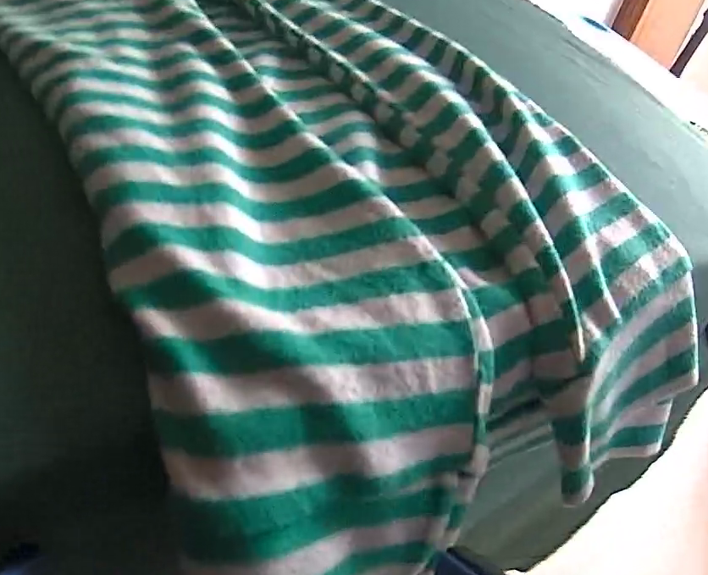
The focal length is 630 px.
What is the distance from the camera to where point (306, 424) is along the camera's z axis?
0.15m

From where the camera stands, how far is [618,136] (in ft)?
1.23

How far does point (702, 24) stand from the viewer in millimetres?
1539

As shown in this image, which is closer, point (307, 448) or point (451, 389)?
point (307, 448)

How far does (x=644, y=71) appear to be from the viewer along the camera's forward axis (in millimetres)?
1117

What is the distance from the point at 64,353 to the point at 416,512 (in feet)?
0.36

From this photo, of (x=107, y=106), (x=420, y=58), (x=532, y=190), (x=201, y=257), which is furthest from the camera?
(x=420, y=58)

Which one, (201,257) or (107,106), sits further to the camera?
(107,106)

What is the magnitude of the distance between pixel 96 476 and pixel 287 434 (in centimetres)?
4.7

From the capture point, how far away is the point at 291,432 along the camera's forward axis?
0.488 feet

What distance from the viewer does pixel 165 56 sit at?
0.25m

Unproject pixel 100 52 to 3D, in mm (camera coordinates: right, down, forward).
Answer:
(-100, -103, 236)

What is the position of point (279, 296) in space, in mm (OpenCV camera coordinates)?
(-20, 2, 169)

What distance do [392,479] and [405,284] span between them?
57 mm

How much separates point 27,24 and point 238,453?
23.6cm

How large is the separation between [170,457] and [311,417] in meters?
0.04

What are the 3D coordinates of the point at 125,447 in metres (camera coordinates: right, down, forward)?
(-0.053, 0.037, 0.136)

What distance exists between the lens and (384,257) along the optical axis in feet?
0.63

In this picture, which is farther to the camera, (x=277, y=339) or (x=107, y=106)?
(x=107, y=106)

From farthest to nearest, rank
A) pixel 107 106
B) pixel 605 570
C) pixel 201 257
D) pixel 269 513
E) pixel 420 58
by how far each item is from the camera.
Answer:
pixel 605 570
pixel 420 58
pixel 107 106
pixel 201 257
pixel 269 513

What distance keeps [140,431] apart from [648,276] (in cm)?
20.6

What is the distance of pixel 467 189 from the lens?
0.24 m

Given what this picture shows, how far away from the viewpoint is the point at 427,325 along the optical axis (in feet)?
0.60
